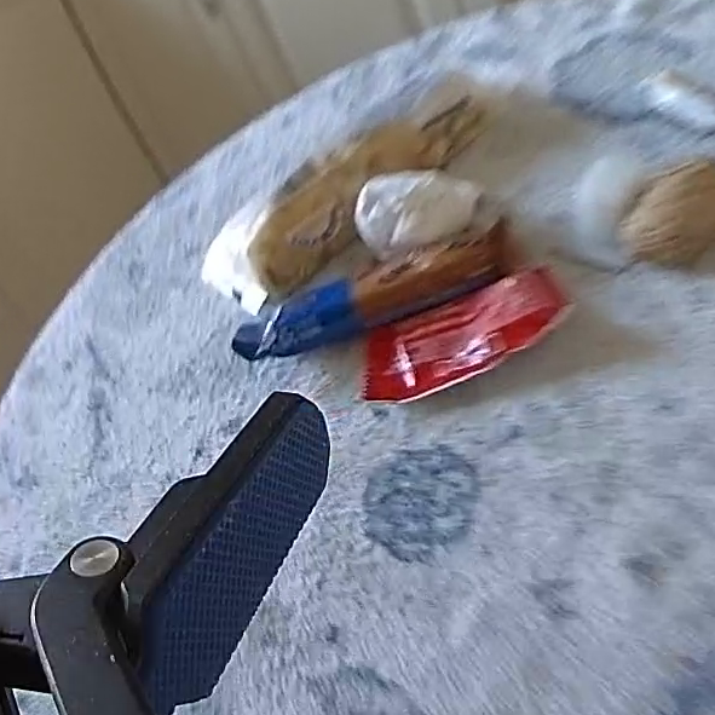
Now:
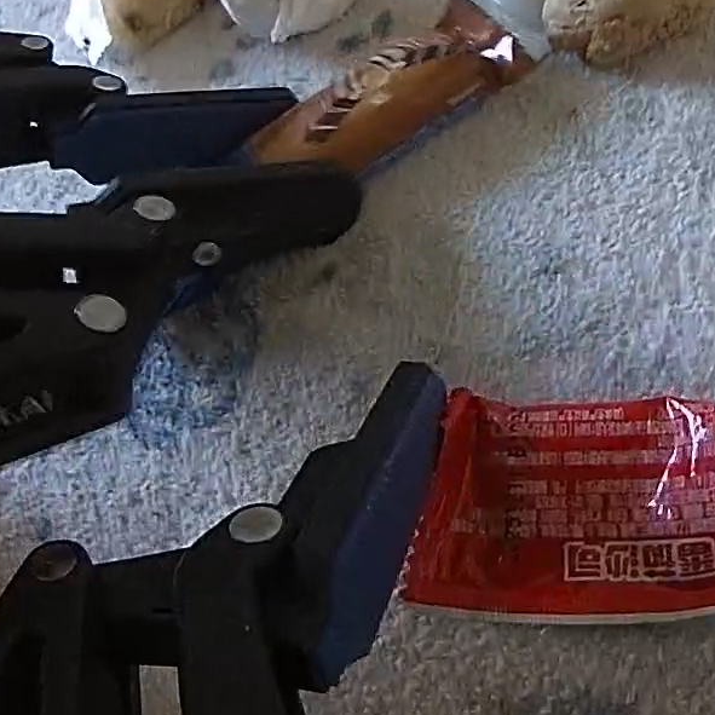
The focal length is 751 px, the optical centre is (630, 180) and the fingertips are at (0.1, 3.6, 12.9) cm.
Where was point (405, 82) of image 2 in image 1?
[540, 302]
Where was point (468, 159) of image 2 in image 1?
[591, 342]
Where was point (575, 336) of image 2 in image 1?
[689, 444]
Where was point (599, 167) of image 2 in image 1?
[682, 337]
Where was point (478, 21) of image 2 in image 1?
[570, 245]
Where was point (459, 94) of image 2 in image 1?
[573, 300]
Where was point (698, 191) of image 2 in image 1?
out of view
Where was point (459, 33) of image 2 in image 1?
[558, 255]
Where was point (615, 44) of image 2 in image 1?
[676, 254]
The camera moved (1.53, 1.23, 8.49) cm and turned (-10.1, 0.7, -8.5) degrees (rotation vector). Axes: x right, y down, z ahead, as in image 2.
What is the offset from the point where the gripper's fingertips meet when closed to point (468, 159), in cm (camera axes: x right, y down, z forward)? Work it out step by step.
Same point in image 1: (591, 342)
Lens distortion: small
Corrected for the turn = (591, 342) rotated by (10.1, -0.7, 8.5) degrees = (569, 200)
Parallax in x = 569 - 468 = 101 px
Pixels from centre = 569 - 630 = -61 px
Depth = (focal length × move right - pixels from centre × move ahead) / parallax = (751 × 1.53 - (-61) × 8.49) / 101 = (1149.03 - (-517.89)) / 101 = 1666.92 / 101 = 16.5 cm
Right of the camera = (x - centre x) × depth / focal length = (468 - 630) × 16.5 / 751 = -3.6 cm
Down from the camera = (y - centre y) × depth / focal length = (159 - 180) × 16.5 / 751 = -0.5 cm
Offset = (right, down, depth) - fingertips = (-3.6, -0.5, 16.5) - (0.1, 3.6, 12.9) = (-3.7, -4.1, 3.6) cm
Would closing now pinch that exact spot? no
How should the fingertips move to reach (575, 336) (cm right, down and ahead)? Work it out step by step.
Same point in image 1: (689, 444)
Lens distortion: small
Corrected for the turn = (689, 444) rotated by (10.1, -0.7, 8.5) degrees = (649, 308)
Parallax in x = 649 - 575 = 74 px
Pixels from centre = 649 - 630 = 19 px
Depth = (focal length × move right - pixels from centre × move ahead) / parallax = (751 × 1.53 - 19 × 8.49) / 74 = (1149.03 - 161.31) / 74 = 987.72 / 74 = 13.3 cm
Right of the camera = (x - centre x) × depth / focal length = (575 - 630) × 13.3 / 751 = -1.0 cm
Down from the camera = (y - centre y) × depth / focal length = (336 - 180) × 13.3 / 751 = 2.8 cm
Offset = (right, down, depth) - fingertips = (-1.0, 2.8, 13.3) - (0.1, 3.6, 12.9) = (-1.1, -0.8, 0.4) cm
Would closing now pinch that exact spot? maybe
